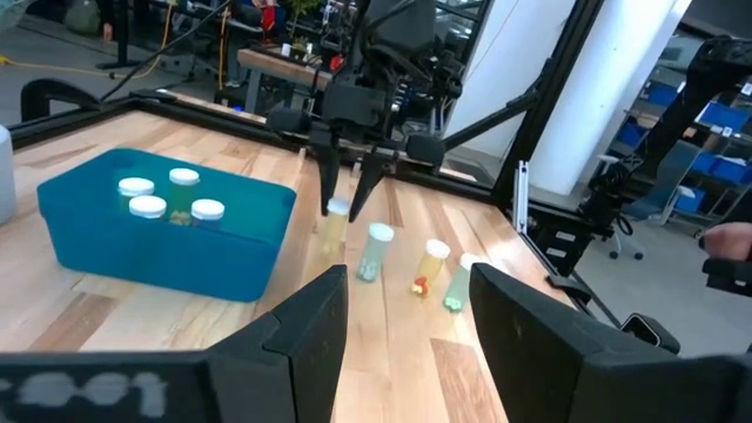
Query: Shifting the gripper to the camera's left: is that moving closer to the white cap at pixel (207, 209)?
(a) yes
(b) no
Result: a
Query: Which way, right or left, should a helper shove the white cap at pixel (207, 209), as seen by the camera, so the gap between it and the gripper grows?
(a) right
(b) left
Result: b
